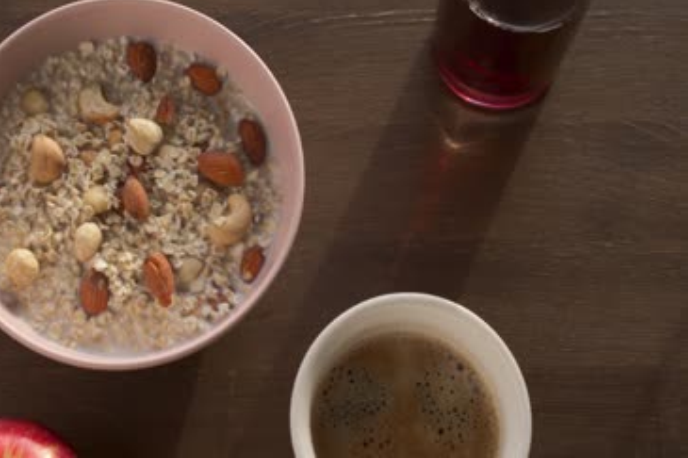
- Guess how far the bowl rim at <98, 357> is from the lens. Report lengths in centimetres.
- 73.0 centimeters
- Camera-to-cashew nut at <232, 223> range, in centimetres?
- 73.9 centimeters
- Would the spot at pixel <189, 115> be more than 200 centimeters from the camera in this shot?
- no
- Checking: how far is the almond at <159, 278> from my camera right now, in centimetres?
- 73.6 centimeters
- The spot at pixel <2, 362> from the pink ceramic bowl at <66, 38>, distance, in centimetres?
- 14.1 centimeters
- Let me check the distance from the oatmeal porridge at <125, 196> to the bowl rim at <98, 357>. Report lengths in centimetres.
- 6.8 centimeters
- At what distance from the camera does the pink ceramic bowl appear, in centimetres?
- 75.7 centimeters
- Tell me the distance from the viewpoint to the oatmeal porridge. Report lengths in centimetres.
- 74.5 centimeters
